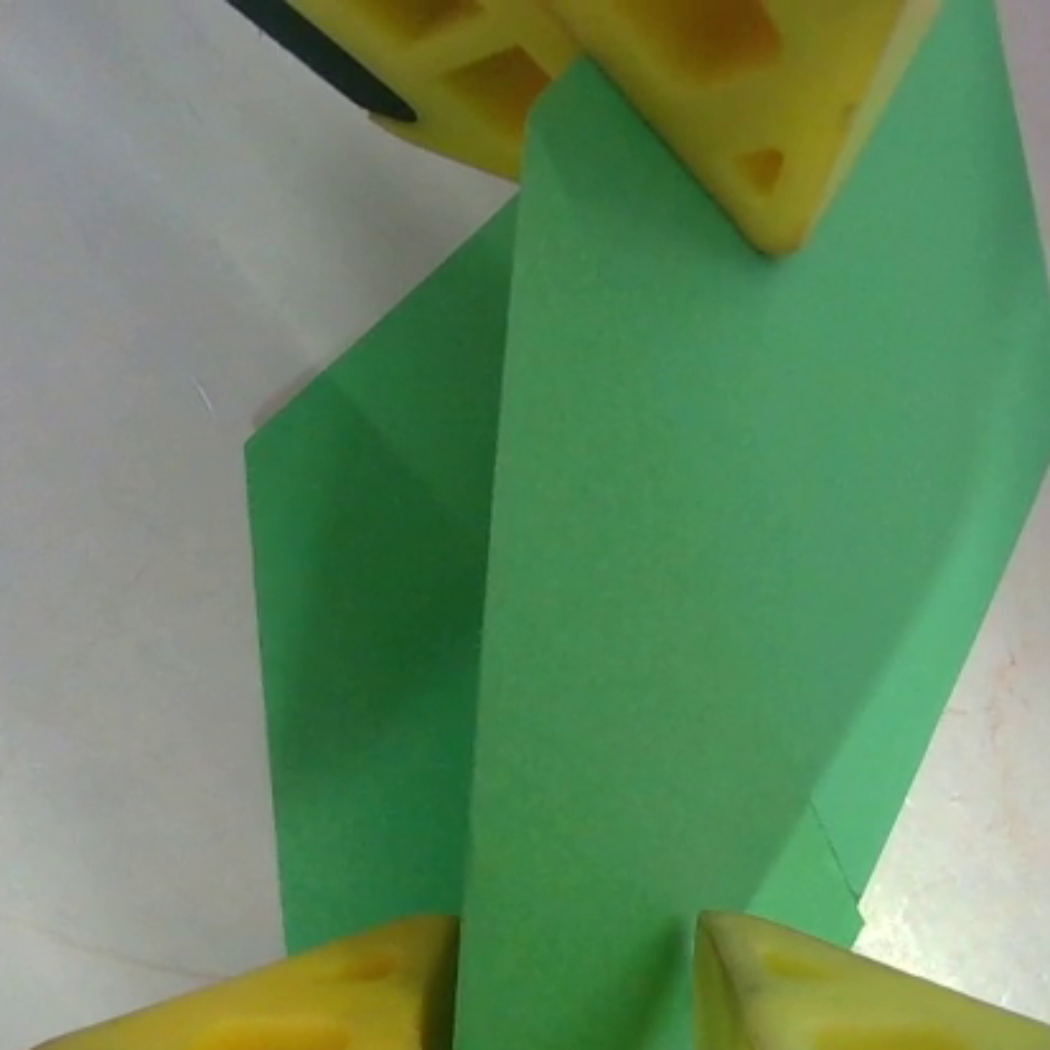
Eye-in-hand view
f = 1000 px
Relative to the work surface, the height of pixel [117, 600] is 0.0 cm.
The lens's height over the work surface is 11.6 cm.
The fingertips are 2.1 cm off the work surface.
